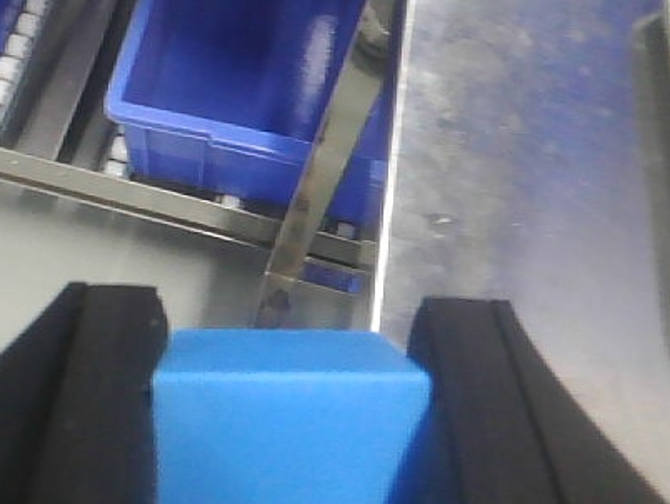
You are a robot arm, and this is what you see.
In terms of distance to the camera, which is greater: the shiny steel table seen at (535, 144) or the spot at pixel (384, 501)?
Of the pair the shiny steel table seen at (535, 144) and the spot at pixel (384, 501), the one farther out is the shiny steel table seen at (535, 144).

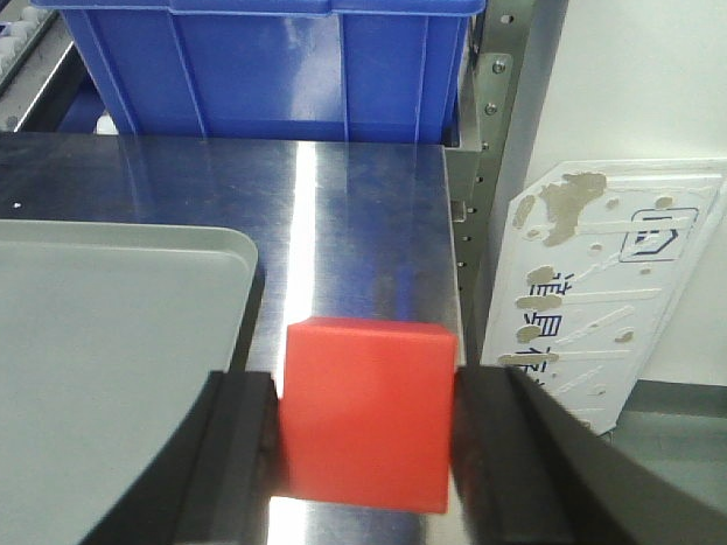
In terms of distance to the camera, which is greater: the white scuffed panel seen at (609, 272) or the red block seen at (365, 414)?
Of the pair the white scuffed panel seen at (609, 272) and the red block seen at (365, 414), the one farther out is the white scuffed panel.

